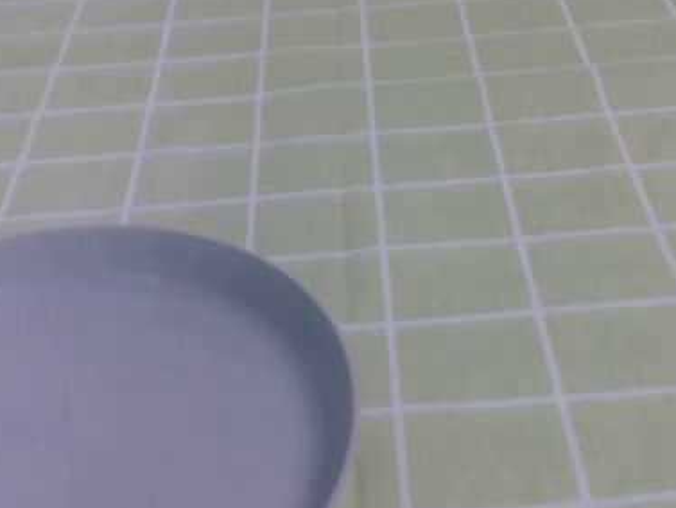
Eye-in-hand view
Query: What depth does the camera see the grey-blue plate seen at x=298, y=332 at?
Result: 350 millimeters
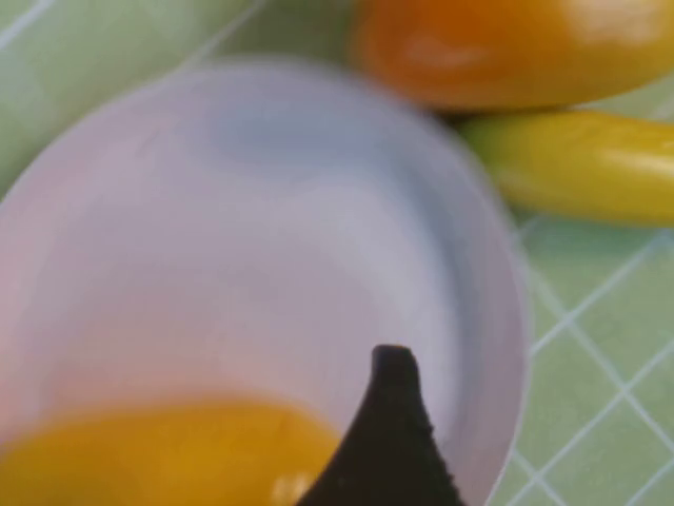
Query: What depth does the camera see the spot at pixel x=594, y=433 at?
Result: 250 millimeters
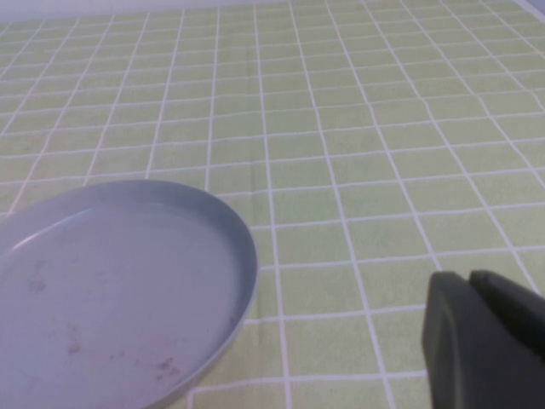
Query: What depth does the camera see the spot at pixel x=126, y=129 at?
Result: 492 millimeters
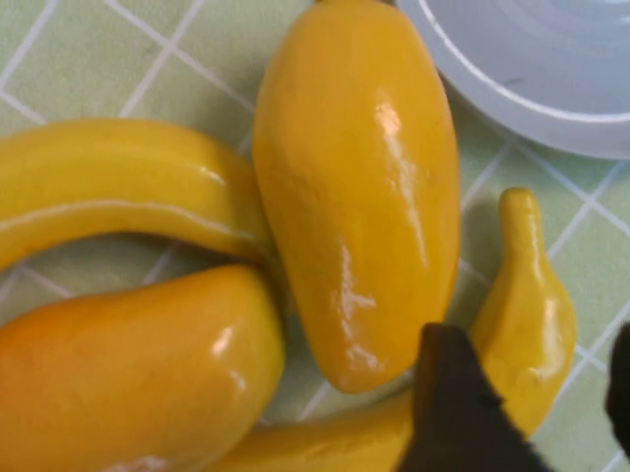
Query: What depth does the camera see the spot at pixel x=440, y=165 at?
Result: 170 millimeters
